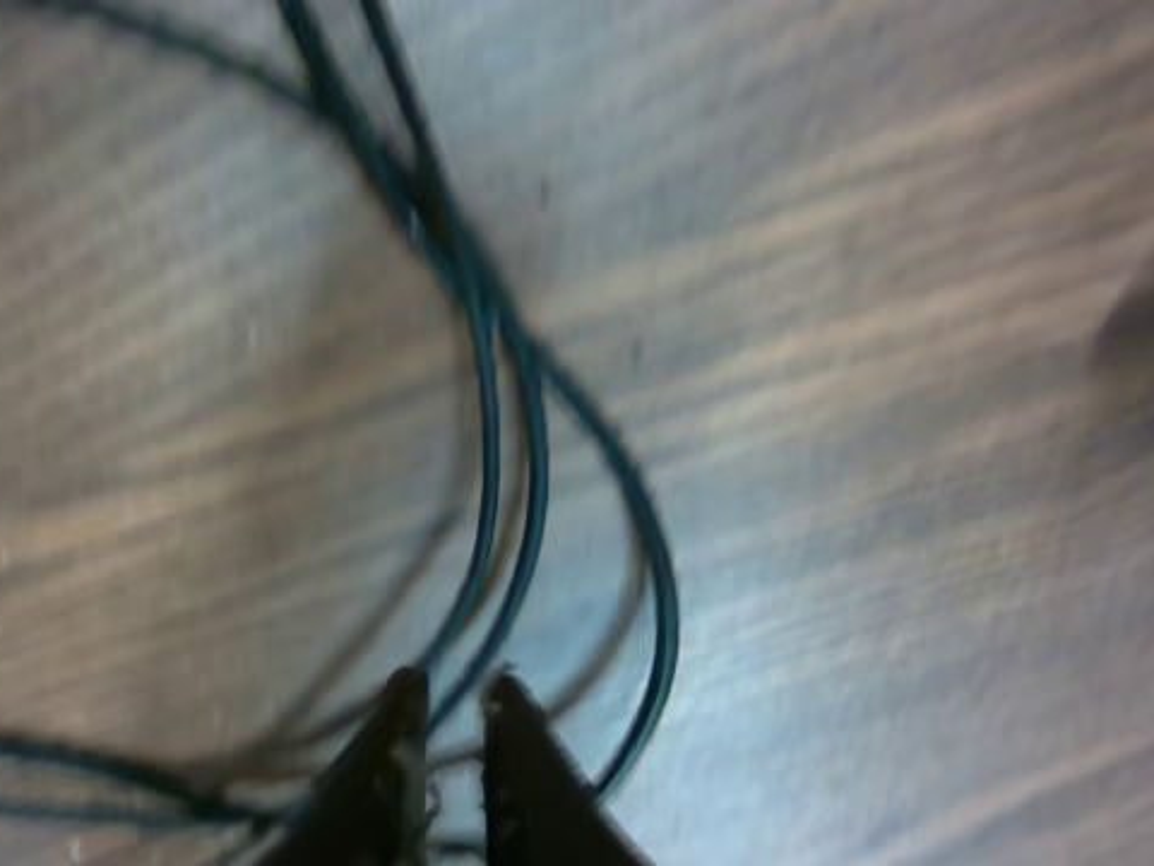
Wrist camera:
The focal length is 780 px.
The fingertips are 7.8 cm off the table.
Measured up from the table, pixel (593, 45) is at 0.0 cm.
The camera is 16.0 cm above the table.
